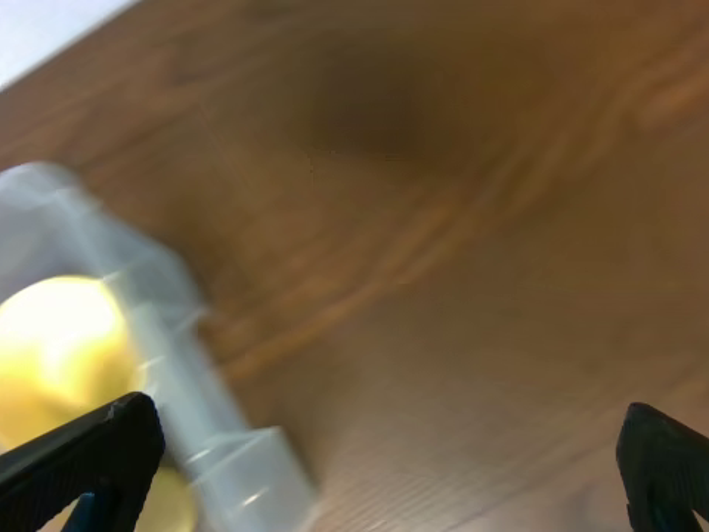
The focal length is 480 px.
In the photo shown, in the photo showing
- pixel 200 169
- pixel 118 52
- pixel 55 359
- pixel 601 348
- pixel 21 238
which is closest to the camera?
pixel 21 238

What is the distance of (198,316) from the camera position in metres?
0.378

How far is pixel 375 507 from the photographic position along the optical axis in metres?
0.331

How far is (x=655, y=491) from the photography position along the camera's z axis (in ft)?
0.258

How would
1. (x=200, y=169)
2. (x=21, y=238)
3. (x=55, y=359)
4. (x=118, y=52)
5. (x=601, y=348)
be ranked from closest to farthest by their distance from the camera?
(x=21, y=238)
(x=601, y=348)
(x=55, y=359)
(x=200, y=169)
(x=118, y=52)

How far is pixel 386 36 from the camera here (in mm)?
390

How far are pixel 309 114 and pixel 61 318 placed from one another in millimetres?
233

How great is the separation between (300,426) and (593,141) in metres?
0.300

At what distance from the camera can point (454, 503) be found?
322 millimetres

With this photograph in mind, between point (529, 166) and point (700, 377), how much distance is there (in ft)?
0.608

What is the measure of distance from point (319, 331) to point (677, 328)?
0.820 feet

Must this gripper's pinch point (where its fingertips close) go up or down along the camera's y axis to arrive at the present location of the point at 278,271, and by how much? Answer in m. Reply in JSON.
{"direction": "up", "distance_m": 0.031}

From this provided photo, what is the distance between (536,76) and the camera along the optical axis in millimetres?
360

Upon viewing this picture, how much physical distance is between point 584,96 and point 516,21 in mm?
83

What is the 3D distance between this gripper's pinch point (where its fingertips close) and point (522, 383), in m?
0.261

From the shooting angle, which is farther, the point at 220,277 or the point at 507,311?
the point at 220,277

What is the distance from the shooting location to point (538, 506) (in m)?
0.311

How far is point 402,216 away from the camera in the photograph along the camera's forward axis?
0.362 metres

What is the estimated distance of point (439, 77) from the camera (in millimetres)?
375

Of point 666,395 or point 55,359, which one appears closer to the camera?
point 666,395

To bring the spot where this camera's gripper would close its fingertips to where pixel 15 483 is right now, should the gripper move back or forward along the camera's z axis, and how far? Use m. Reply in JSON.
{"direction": "back", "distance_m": 0.027}

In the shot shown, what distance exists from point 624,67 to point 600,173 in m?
0.087

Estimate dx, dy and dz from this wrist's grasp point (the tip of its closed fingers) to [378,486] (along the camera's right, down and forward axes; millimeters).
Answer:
(12, 120, 239)

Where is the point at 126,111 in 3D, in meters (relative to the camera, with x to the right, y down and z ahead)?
(-0.197, -0.134, 0.424)

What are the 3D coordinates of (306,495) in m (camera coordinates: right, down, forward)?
(-0.033, 0.163, 0.342)

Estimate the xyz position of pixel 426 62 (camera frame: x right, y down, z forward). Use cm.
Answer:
(5.8, -16.3, 37.9)

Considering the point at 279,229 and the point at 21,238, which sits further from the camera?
the point at 279,229
